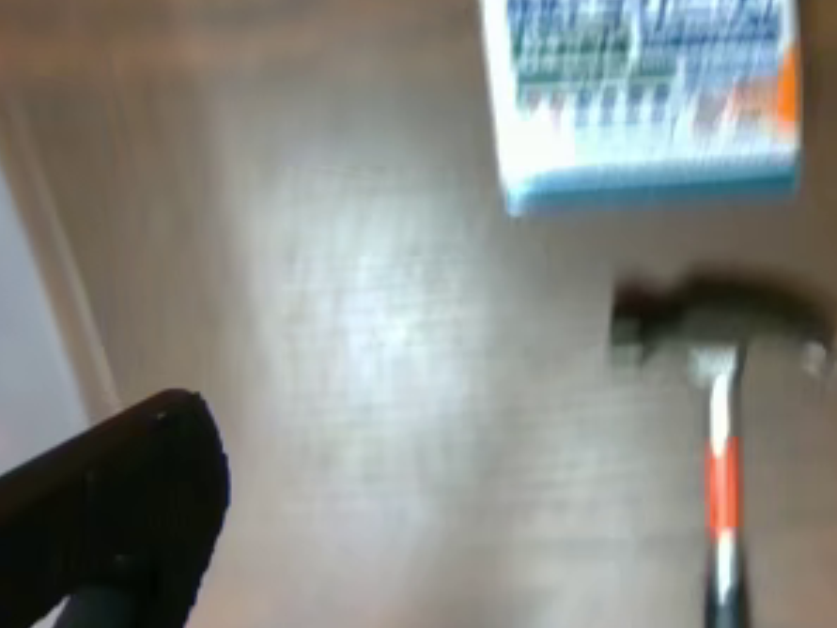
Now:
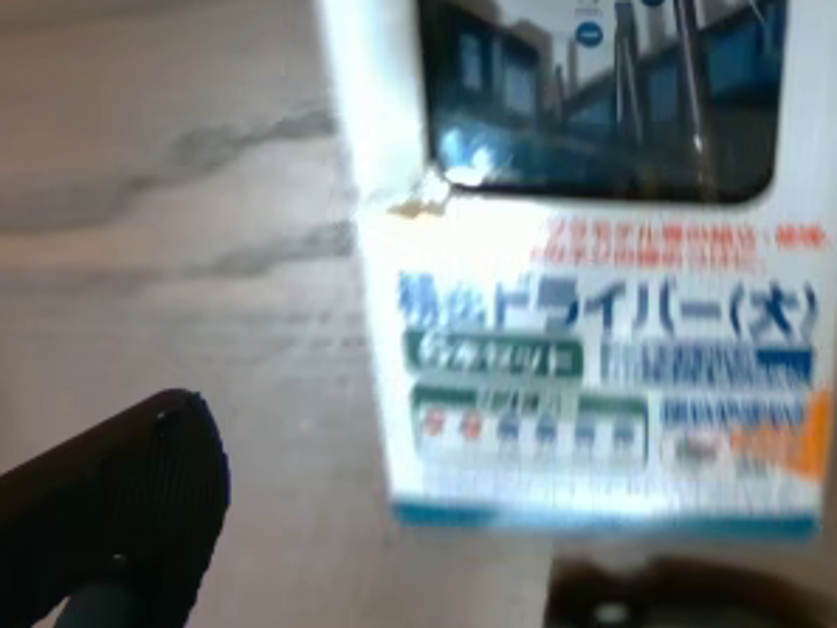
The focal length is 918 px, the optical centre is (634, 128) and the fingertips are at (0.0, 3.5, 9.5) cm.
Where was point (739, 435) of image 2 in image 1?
[738, 87]
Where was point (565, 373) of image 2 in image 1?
[618, 48]
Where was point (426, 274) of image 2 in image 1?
out of view
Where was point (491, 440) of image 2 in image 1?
[571, 112]
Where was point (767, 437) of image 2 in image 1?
[757, 87]
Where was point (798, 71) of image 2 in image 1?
out of view
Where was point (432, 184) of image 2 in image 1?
out of view
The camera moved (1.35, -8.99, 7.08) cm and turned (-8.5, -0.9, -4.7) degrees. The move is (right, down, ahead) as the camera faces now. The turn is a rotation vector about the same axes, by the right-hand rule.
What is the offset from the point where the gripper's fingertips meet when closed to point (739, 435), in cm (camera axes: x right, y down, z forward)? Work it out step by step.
Match in image 1: (738, 87)
Lens distortion: small
Without the rotation = (738, 87) rotated by (8.5, 0.9, 4.7) degrees = (763, -42)
Disparity in y = -42 - 435 = -477 px
Pixels from centre = -42 - 128 = -170 px
Depth = (focal length · move down - pixels from centre · move ahead) / disparity = (918 · (-8.99) - (-170) · 7.08) / (-477) = (-8252.82 - (-1203.6)) / (-477) = -7049.22 / (-477) = 14.8 cm
Right of the camera = (x - centre x) · depth / focal length = (739 - 634) · 14.8 / 918 = 1.7 cm
Down from the camera = (y - centre y) · depth / focal length = (435 - 128) · 14.8 / 918 = 4.9 cm
Offset = (right, down, depth) - fingertips = (1.7, 4.9, 14.8) - (0.0, 3.5, 9.5) = (1.7, 1.4, 5.3) cm
Would closing now pinch that exact spot? no
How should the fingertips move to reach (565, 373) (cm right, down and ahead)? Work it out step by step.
Match in image 1: (618, 48)
Lens distortion: small
Without the rotation = (618, 48) rotated by (8.5, 0.9, 4.7) degrees = (645, -92)
Disparity in y = -92 - 373 = -465 px
Pixels from centre = -92 - 128 = -220 px
Depth = (focal length · move down - pixels from centre · move ahead) / disparity = (918 · (-8.99) - (-220) · 7.08) / (-465) = (-8252.82 - (-1557.6)) / (-465) = -6695.22 / (-465) = 14.4 cm
Right of the camera = (x - centre x) · depth / focal length = (565 - 634) · 14.4 / 918 = -1.1 cm
Down from the camera = (y - centre y) · depth / focal length = (373 - 128) · 14.4 / 918 = 3.8 cm
Offset = (right, down, depth) - fingertips = (-1.1, 3.8, 14.4) - (0.0, 3.5, 9.5) = (-1.1, 0.3, 4.9) cm
Would closing now pinch that exact spot? no
